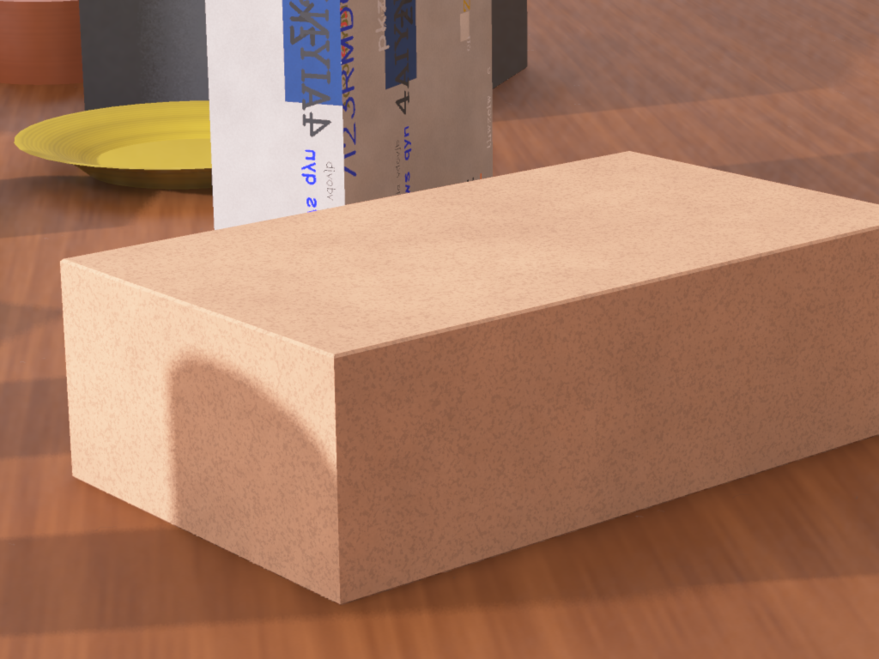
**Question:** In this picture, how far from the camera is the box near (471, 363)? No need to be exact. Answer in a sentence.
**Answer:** The box near (471, 363) sits about 643 millimetres away.

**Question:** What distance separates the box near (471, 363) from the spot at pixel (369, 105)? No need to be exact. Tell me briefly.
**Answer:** Around 323 millimetres, point to point.

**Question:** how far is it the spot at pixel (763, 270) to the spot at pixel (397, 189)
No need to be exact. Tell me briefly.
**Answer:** Around 296 millimetres, point to point.

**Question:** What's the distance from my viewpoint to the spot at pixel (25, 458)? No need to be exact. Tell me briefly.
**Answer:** About 750 millimetres.

